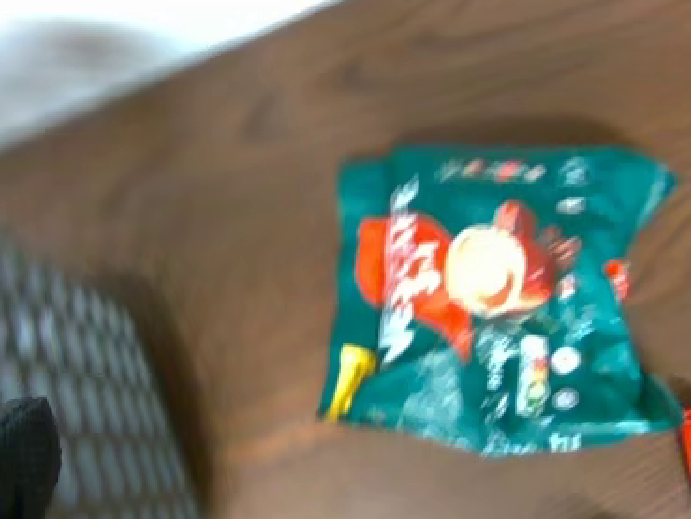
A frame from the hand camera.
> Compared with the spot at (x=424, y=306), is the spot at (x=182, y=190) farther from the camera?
Yes
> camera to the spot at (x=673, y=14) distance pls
It's 48.2 cm away.
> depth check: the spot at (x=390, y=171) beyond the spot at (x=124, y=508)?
Yes
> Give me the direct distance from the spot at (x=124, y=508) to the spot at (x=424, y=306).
approx 19.9 cm
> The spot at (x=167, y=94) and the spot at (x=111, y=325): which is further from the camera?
That's the spot at (x=167, y=94).
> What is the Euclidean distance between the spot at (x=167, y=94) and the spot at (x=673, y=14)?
Estimated: 44.8 cm.
